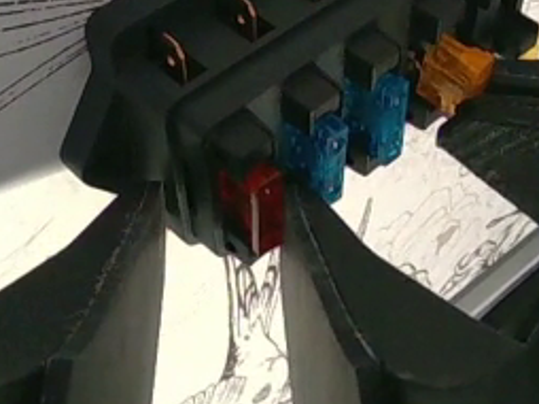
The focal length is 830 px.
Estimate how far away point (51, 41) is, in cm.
13.5
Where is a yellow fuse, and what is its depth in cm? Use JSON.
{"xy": [455, 73], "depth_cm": 15.3}
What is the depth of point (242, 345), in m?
0.244
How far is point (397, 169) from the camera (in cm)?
25.4
